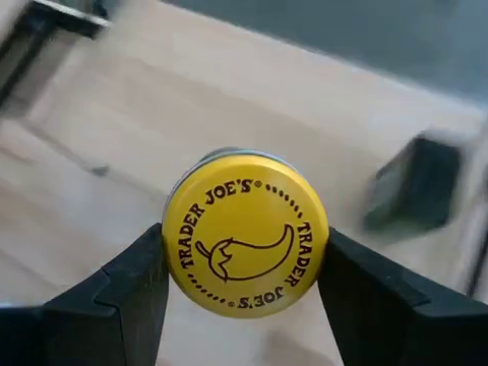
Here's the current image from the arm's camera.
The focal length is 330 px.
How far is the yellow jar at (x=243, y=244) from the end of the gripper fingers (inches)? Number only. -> 0.7
